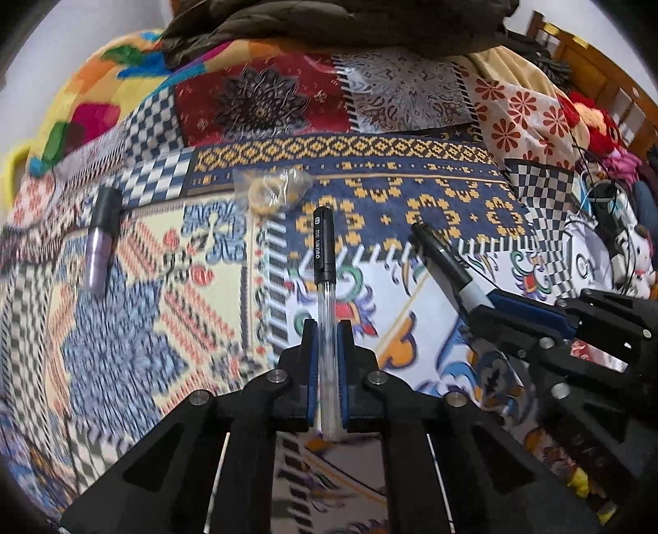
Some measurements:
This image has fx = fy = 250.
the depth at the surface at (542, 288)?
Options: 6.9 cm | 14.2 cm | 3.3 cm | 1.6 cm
14.2 cm
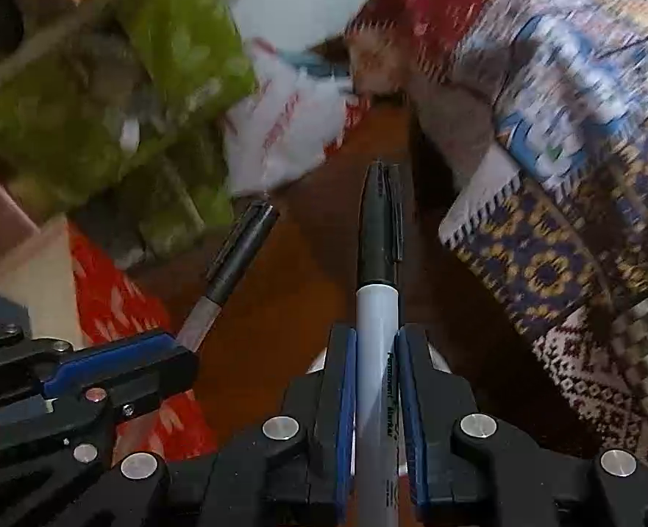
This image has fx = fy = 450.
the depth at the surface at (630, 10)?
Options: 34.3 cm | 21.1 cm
34.3 cm
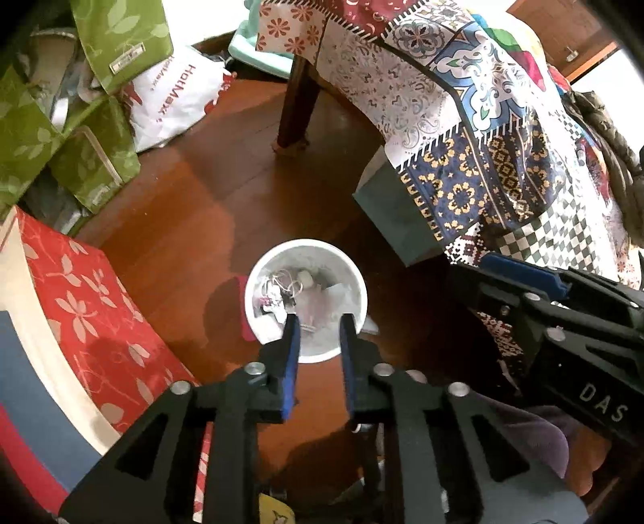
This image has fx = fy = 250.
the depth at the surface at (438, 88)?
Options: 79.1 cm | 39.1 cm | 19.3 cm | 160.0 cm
19.3 cm
